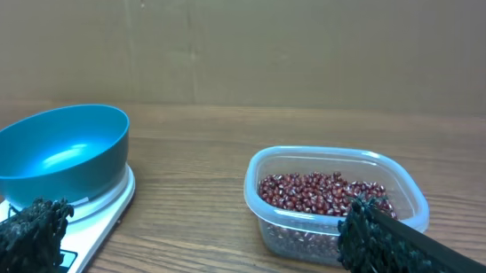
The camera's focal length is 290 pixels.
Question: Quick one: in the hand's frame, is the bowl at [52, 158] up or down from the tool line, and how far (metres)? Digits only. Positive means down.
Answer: 0.152

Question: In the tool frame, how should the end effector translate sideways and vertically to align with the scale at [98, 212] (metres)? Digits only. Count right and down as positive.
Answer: (-0.125, 0.168)

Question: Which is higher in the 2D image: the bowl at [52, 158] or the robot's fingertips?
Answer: The bowl at [52, 158].

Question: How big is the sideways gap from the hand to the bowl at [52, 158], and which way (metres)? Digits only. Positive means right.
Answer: -0.215

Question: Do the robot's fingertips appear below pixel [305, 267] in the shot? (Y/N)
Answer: N.

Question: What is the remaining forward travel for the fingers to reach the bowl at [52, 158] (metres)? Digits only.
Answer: 0.261

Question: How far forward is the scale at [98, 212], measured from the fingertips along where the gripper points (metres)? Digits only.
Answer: 0.176

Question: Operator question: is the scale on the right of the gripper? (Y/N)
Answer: N.

